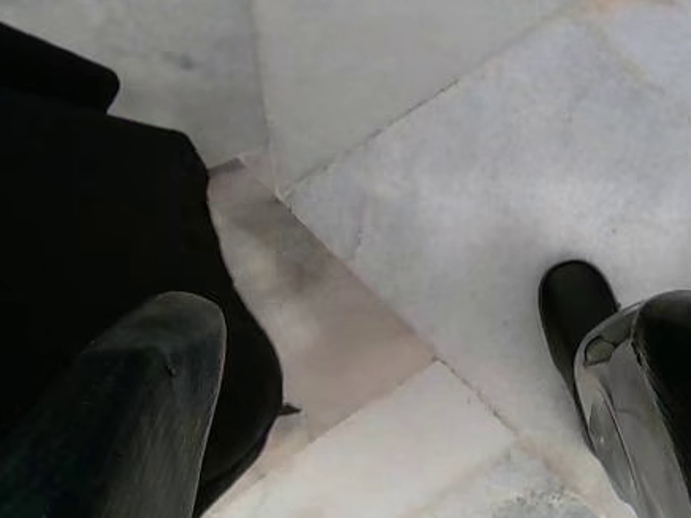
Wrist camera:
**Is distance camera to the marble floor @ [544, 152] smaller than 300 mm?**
No.

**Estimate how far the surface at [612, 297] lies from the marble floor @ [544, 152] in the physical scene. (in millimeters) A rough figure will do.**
About 150 mm.

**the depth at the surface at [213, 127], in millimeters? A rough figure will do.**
About 696 mm.

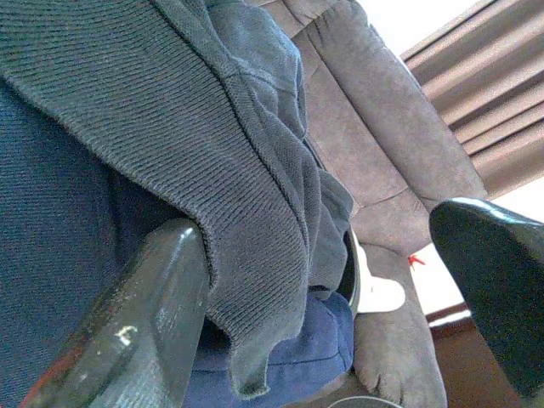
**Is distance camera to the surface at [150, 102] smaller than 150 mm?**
Yes.

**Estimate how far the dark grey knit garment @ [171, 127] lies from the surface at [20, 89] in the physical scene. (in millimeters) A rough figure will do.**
About 35 mm.

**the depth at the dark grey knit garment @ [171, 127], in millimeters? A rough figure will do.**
About 93 mm.

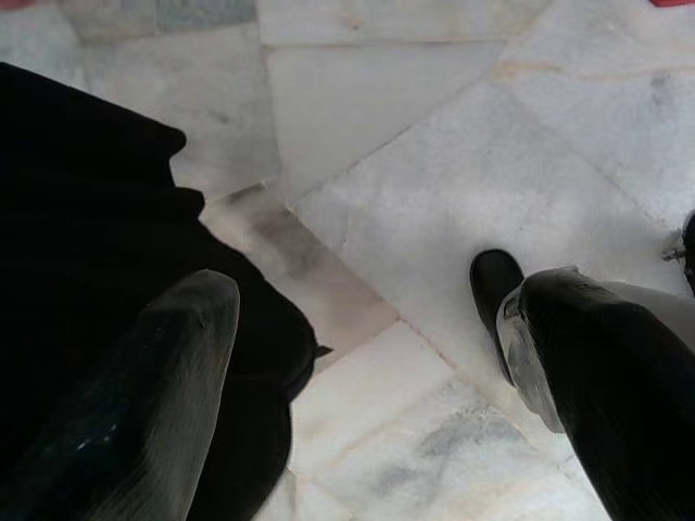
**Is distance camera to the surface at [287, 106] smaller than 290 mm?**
No.

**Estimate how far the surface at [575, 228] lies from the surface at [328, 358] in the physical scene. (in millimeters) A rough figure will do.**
About 392 mm.

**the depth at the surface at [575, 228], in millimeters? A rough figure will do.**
About 597 mm.

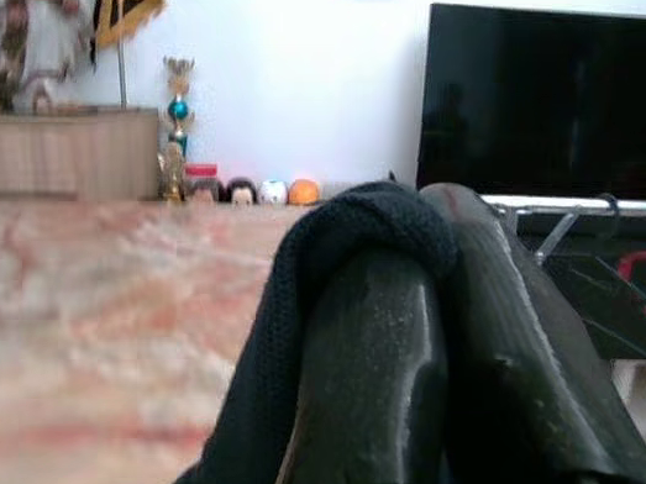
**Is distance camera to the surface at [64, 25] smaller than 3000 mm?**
Yes.

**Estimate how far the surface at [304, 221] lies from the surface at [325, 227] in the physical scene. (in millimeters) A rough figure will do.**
About 5 mm.

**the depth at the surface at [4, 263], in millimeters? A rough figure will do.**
About 618 mm.

